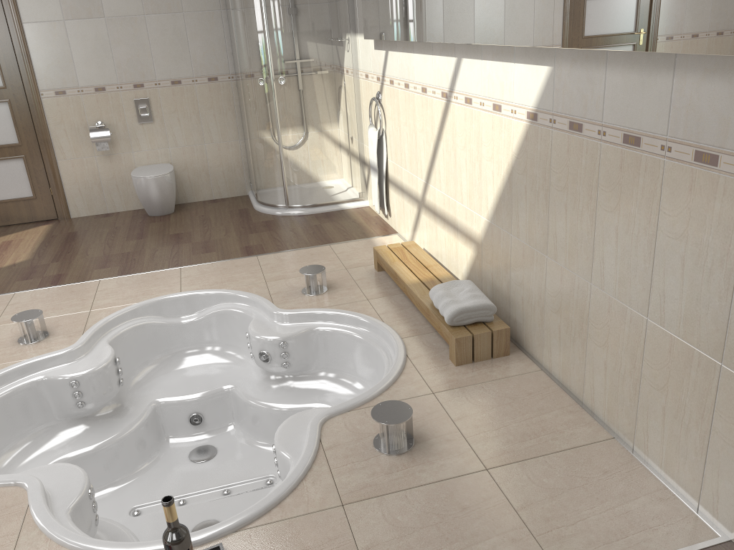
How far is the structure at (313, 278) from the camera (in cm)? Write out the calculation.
Edges: (313, 264), (313, 295)
Physical size ≈ 17.7 cm
Size in the image = 295 - 264 = 31 px
Focal length ≈ 640 px
Distance from the camera = focal length × physical size / size in the image = 640 × 17.7 / 31 = 365.4 cm
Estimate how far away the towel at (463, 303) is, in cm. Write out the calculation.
Edges: (433, 304), (494, 304)
Physical size ≈ 28.3 cm
Size in the image = 494 - 433 = 61 px
Distance from the camera = focal length × physical size / size in the image = 640 × 28.3 / 61 = 296.9 cm
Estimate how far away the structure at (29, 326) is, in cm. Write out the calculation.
Edges: (25, 310), (35, 342)
Physical size ≈ 17.6 cm
Size in the image = √((35 - 25)² + (342 - 310)²) = 34 px
Distance from the camera = focal length × physical size / size in the image = 640 × 17.6 / 34 = 331.3 cm
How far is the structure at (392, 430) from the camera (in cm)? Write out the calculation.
Edges: (392, 400), (392, 454)
Physical size ≈ 19.6 cm
Size in the image = 454 - 400 = 54 px
Distance from the camera = focal length × physical size / size in the image = 640 × 19.6 / 54 = 232.3 cm
